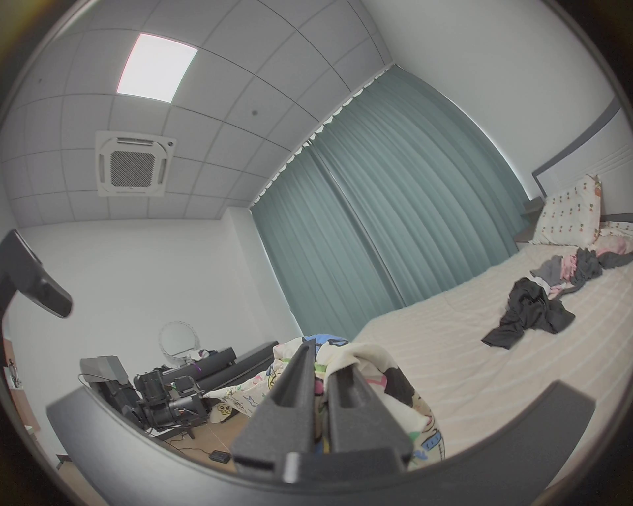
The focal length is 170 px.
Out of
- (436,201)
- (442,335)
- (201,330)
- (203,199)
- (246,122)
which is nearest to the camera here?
(442,335)

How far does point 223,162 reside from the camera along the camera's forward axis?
1.974m

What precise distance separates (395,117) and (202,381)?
3.622m

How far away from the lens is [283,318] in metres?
2.523

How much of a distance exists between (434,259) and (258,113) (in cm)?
248.7

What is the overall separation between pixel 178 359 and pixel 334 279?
2.222 m

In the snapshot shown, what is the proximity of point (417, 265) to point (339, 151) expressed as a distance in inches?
65.28

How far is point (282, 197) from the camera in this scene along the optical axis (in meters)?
2.637

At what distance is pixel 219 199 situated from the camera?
256.1cm

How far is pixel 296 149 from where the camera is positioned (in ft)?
7.796

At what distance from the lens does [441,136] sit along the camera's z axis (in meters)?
1.288

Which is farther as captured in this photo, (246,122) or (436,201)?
(246,122)

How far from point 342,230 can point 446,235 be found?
1151 millimetres

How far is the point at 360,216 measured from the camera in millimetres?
1917

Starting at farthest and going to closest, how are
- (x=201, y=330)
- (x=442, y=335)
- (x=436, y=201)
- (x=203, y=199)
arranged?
1. (x=203, y=199)
2. (x=201, y=330)
3. (x=436, y=201)
4. (x=442, y=335)

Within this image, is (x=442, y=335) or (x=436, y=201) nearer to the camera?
(x=442, y=335)

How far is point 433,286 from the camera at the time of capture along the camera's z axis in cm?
150.3

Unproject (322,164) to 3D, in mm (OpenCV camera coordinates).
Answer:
(91, -1208, 2155)

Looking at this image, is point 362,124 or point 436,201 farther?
point 362,124

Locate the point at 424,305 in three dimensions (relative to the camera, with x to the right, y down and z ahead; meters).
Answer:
(0.904, 0.432, 1.241)

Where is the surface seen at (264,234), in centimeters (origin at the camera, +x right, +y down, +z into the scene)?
(-90.8, -32.9, 294.0)

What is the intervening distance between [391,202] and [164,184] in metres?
2.833

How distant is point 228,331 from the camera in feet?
7.169
